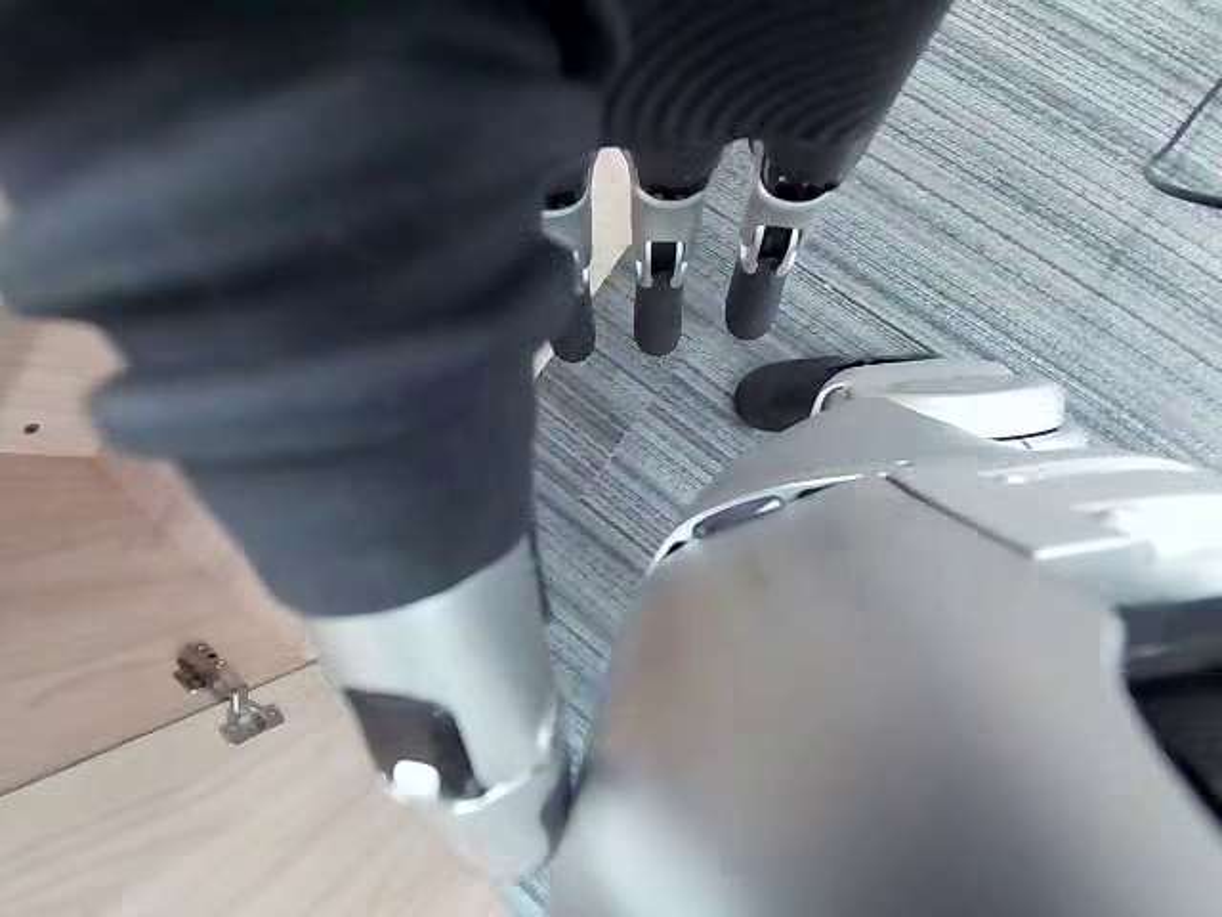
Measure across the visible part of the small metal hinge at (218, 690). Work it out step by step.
Real span ≈ 10.2 cm
Opposite edges: (179, 651), (260, 732)
Span in the image = √((260 - 179)² + (732 - 651)²) = 115 px
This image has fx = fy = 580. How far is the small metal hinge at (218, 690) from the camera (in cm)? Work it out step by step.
Depth = focal length · real span / span in the image = 580 · 10.2 / 115 = 51.4 cm
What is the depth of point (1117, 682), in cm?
8.5
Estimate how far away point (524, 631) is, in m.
0.067
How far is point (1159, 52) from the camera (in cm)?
49.8
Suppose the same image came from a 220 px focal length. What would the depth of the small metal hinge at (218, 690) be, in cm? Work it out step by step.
Depth = focal length · real span / span in the image = 220 · 10.2 / 115 = 19.5 cm
